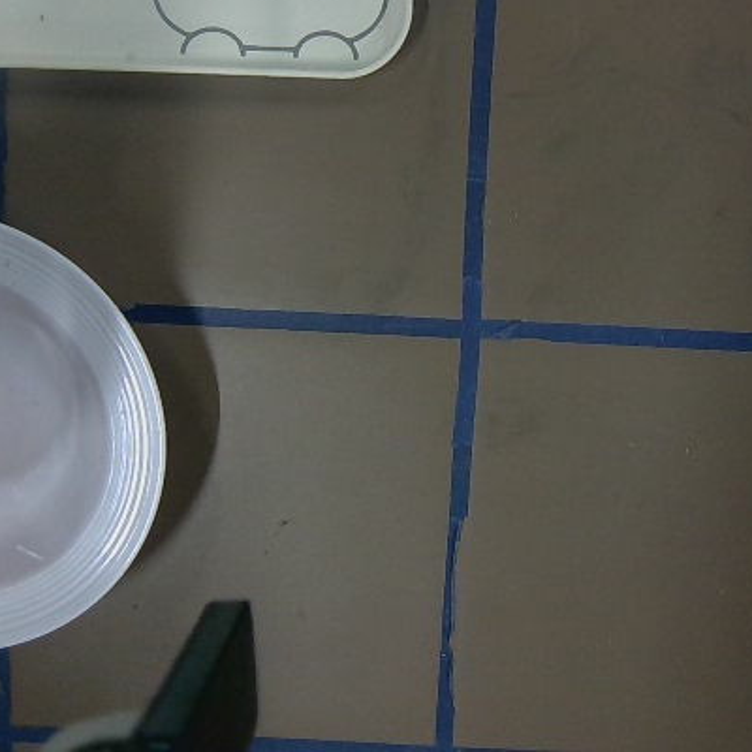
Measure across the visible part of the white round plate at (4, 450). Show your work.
Real span ≈ 21.5 cm
Edge pixels: (4, 226), (4, 645)
Span in pixels = 645 − 226 = 419 px
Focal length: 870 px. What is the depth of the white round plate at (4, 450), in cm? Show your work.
Distance from the camera = focal length × real span / span in pixels = 870 × 21.5 / 419 = 44.6 cm
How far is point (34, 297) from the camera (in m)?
0.42
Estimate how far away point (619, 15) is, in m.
0.43
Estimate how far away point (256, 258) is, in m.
0.45
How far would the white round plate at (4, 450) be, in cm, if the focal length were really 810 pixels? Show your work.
Distance from the camera = focal length × real span / span in pixels = 810 × 21.5 / 419 = 41.6 cm
